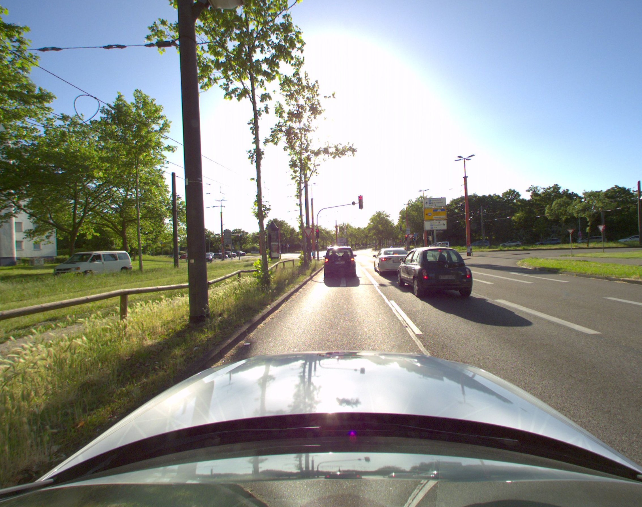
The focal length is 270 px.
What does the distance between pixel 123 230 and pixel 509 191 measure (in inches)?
3208

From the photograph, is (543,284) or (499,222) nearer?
(543,284)

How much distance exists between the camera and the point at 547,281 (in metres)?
10.3

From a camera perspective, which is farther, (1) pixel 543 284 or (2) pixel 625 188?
(2) pixel 625 188

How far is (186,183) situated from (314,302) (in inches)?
173

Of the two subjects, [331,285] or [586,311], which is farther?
[331,285]

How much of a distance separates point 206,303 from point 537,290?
31.9 ft

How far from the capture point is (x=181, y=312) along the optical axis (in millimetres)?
6497

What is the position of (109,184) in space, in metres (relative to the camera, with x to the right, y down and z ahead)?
(-20.90, -6.76, 28.34)

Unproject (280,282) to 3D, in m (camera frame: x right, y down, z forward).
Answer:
(-1.51, 1.10, 10.68)

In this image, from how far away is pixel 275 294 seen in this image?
27.9 feet

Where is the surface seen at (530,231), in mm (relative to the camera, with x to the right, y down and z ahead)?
(51652, -5346, 64694)

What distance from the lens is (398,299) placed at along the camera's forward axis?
7.90 metres

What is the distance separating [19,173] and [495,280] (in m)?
30.0

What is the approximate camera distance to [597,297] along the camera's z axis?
7.12 metres

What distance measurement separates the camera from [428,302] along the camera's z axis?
741 cm

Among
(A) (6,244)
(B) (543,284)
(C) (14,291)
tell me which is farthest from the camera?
(A) (6,244)

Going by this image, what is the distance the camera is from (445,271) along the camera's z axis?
7891mm

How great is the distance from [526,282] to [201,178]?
1162 cm

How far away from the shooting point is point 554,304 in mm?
6568

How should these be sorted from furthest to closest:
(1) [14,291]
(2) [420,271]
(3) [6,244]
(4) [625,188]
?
(4) [625,188]
(3) [6,244]
(1) [14,291]
(2) [420,271]

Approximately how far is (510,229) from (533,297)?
7343cm

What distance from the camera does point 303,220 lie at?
18.7 meters
